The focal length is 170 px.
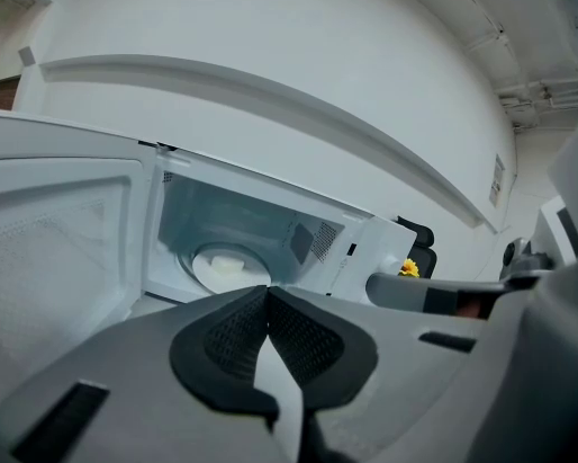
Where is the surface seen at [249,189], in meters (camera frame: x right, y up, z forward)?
(-0.051, 0.053, 0.207)

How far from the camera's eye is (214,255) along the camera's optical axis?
0.366 metres

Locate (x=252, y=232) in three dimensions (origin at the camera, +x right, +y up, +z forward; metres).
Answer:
(-0.111, -0.005, 0.509)

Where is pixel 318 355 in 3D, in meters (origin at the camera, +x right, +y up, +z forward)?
(0.016, -0.061, 0.076)

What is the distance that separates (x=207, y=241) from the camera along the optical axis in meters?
0.407

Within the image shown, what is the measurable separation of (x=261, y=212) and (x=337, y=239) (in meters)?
0.273

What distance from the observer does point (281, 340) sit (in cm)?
10.2

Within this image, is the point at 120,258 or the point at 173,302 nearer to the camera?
the point at 120,258

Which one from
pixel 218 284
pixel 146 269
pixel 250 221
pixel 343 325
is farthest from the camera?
pixel 250 221

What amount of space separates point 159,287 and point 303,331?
25.8cm

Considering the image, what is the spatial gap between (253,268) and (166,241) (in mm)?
198

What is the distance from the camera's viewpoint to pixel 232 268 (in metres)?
0.345

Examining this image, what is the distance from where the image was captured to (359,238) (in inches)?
11.28

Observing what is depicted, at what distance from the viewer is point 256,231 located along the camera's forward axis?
1.677 ft

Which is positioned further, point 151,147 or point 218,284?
point 218,284

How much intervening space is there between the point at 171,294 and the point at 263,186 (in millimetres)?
228

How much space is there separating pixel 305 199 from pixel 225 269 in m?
0.220

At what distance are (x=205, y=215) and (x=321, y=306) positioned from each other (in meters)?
0.452

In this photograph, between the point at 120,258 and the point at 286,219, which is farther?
the point at 286,219

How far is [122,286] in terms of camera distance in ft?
0.523

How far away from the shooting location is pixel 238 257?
1.322 ft

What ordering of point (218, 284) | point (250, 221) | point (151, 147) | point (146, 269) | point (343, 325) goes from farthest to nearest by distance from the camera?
1. point (250, 221)
2. point (218, 284)
3. point (146, 269)
4. point (151, 147)
5. point (343, 325)

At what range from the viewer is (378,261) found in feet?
0.896
